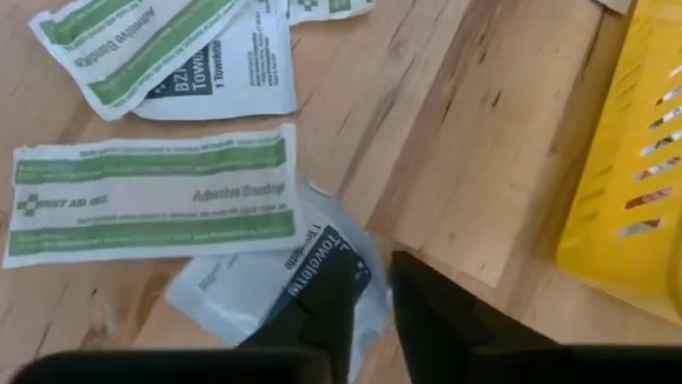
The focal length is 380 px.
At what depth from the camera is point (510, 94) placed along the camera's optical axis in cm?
12.9

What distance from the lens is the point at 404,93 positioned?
12.5cm

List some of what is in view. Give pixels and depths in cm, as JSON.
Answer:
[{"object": "white towelette packet", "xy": [257, 286], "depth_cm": 10.8}, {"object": "green bandage strip", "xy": [151, 192], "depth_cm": 11.0}]

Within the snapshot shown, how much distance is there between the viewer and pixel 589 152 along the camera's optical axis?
12.9 cm

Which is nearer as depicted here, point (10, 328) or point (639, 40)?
point (10, 328)

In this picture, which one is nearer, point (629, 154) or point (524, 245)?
point (629, 154)

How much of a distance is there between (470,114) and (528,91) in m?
0.023

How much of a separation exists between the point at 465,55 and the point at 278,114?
0.217 ft

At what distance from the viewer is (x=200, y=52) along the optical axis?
116mm

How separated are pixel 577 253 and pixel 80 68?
0.149m

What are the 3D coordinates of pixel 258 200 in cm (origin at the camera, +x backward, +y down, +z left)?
(-11.3, 0.3, 2.4)

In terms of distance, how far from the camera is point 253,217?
4.42 inches

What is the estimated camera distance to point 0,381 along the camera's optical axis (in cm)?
9.8

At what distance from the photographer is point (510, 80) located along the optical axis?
0.130 m

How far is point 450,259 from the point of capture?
11.8 centimetres

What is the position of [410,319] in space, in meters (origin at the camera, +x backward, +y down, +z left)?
(-0.085, 0.029, -0.016)

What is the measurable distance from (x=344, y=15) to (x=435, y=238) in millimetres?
78
